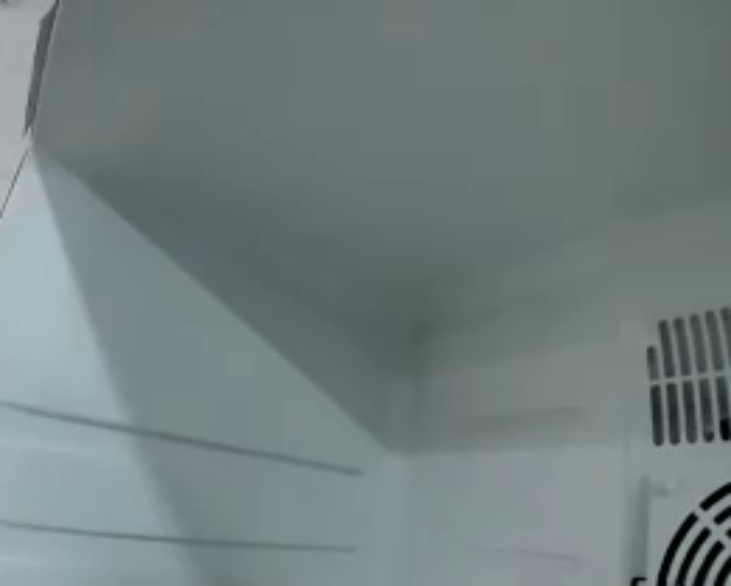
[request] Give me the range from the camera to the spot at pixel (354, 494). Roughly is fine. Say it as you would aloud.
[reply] eight inches
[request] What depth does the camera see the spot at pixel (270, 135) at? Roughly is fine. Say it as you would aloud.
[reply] six inches
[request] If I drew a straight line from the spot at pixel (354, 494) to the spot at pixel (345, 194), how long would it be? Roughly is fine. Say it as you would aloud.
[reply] five inches
